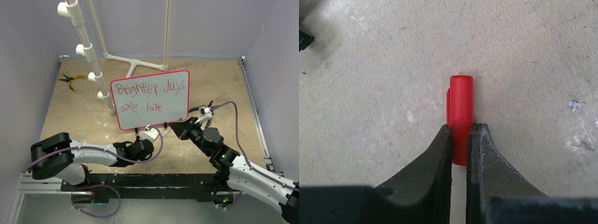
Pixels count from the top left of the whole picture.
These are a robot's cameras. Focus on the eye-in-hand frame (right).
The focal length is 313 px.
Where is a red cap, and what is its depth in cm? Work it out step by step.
Pixel: (460, 105)
Opposite edges: (460, 75), (460, 165)
Apparent size = 165 - 75 = 90 px
Actual size ≈ 4.1 cm
Distance = focal length · actual size / apparent size = 313 · 4.1 / 90 = 14.3 cm
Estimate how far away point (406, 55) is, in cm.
15.6
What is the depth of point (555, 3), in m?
0.150
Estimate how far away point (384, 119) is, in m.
0.158
